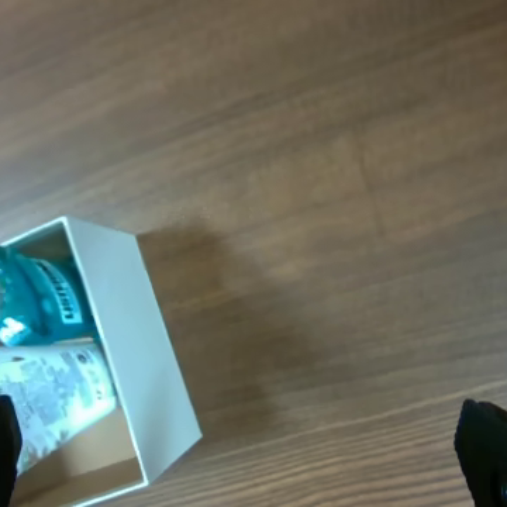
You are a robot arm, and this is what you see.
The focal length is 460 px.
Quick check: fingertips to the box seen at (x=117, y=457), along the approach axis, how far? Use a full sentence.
Depth-wise, along the approach, the box lies in front of the fingers by 0.212 metres.
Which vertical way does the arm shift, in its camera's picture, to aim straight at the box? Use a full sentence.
The gripper, to aim squarely at the box, must move in the image down.
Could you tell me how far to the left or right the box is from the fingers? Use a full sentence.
Laterally, the box lies away from the gripper tips by 0.115 metres left.
